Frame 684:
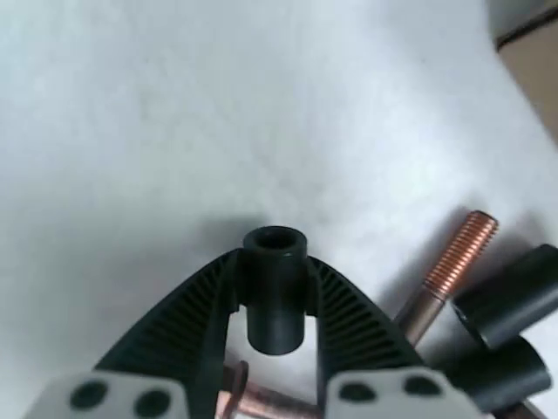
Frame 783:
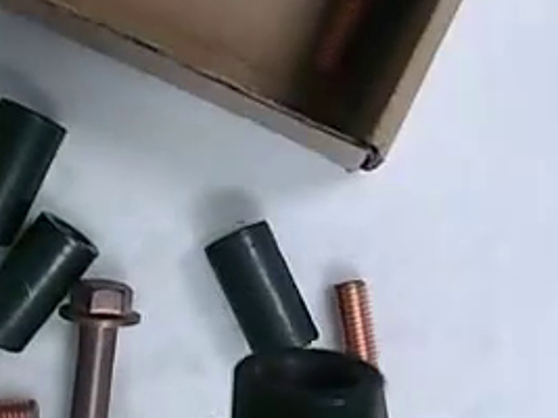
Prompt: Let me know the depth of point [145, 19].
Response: around 0.249 m

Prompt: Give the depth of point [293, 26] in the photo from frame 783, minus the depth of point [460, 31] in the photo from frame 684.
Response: 0.128 m

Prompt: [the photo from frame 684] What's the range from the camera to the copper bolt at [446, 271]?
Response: around 0.122 m

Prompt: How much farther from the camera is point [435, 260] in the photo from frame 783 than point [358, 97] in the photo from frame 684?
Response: 0.125 m

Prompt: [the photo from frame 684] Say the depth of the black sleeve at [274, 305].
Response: around 0.118 m

